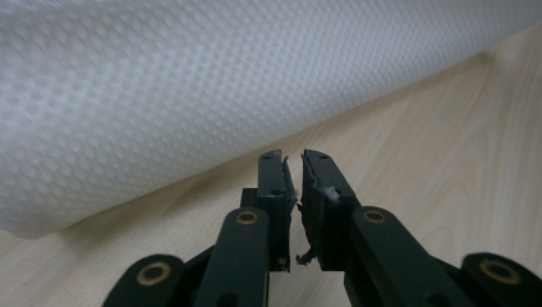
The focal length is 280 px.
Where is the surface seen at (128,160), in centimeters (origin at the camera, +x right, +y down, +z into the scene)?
(-5.4, 0.3, 10.4)

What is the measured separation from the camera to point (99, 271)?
111mm

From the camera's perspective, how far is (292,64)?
12.0 centimetres

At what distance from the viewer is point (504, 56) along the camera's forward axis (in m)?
0.204

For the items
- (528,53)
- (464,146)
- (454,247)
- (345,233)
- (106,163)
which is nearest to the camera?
(345,233)

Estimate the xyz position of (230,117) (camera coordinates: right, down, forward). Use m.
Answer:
(-0.017, -0.015, 0.116)

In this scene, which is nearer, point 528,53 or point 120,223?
point 120,223

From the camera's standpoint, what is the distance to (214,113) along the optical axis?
0.112 meters

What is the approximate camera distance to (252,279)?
50 mm

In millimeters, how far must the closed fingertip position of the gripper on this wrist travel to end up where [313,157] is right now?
21

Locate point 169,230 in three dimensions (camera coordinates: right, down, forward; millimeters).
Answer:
(-45, 34, 121)

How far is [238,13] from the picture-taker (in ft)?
0.342

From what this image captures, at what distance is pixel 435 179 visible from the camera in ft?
0.489

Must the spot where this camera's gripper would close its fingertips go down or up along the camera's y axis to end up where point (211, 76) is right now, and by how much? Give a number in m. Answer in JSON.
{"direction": "up", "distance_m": 0.037}

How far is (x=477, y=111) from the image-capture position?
175mm

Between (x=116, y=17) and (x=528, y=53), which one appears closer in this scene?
(x=116, y=17)

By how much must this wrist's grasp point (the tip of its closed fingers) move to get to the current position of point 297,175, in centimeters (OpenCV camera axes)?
(0.3, 0.3, 1.5)

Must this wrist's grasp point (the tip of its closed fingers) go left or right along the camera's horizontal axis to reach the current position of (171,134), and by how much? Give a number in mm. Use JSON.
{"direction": "left", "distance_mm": 48}

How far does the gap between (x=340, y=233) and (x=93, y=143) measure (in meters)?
0.087

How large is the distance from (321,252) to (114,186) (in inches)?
3.23

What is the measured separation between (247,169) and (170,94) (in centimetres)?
5.3

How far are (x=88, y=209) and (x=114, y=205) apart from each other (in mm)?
10

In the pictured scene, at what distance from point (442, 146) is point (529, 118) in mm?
73

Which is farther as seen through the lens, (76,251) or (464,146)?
(464,146)

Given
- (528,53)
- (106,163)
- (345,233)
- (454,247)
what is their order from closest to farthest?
(345,233), (106,163), (454,247), (528,53)

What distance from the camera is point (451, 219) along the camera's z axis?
0.458 feet

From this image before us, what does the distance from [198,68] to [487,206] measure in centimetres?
15.8
